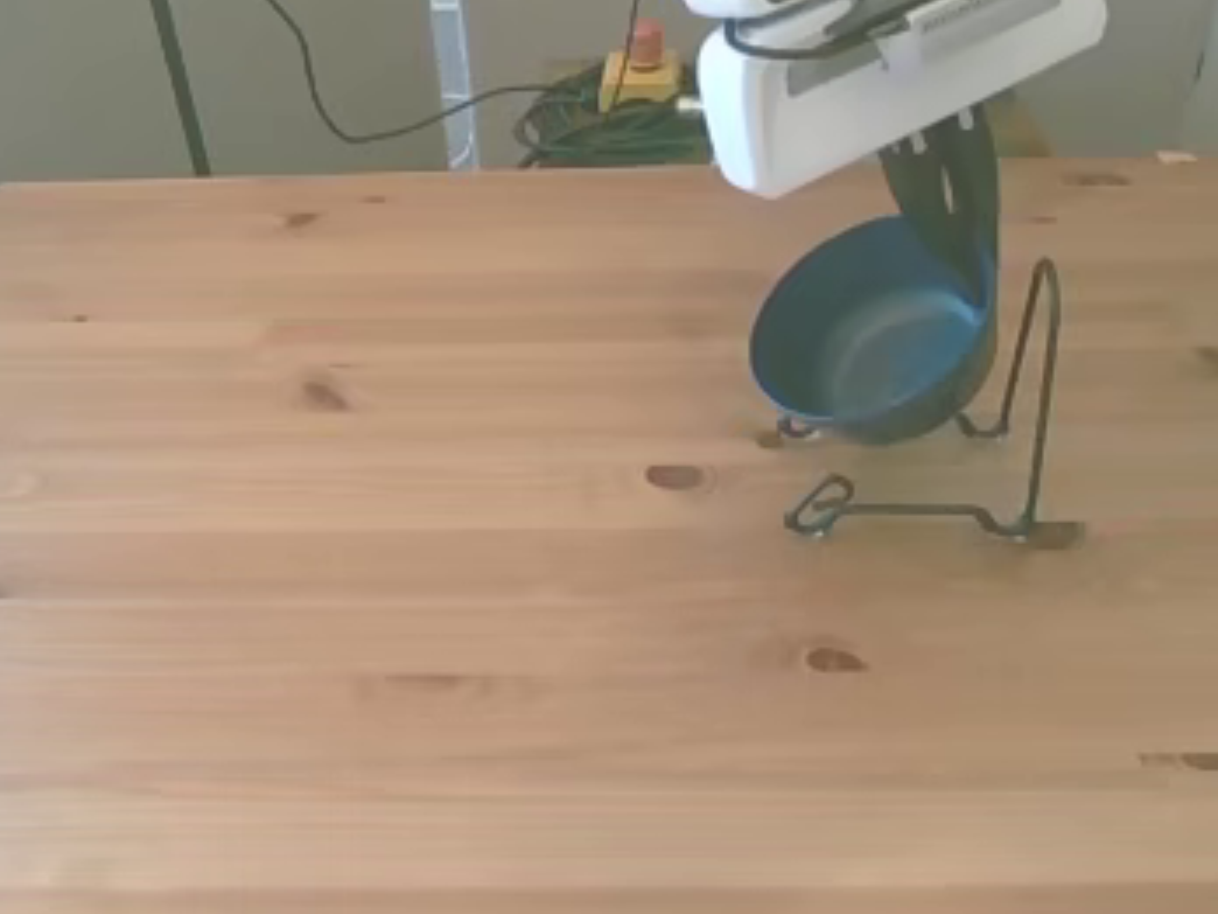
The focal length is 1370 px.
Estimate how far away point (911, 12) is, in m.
0.61
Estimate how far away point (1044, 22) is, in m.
0.63
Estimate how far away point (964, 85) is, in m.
0.62
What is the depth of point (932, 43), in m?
0.61
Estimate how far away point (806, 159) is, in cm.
60.4
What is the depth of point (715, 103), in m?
0.60
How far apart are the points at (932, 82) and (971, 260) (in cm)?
9.1
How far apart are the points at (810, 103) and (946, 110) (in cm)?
7.4
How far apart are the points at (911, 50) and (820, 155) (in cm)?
6.3
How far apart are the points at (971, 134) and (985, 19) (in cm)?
5.3
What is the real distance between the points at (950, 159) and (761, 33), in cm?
12.2
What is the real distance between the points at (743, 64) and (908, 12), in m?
0.09
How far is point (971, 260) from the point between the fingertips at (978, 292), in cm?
2.5
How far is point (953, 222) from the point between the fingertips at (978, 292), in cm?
4.5
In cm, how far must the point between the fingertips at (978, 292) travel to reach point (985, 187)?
5.5
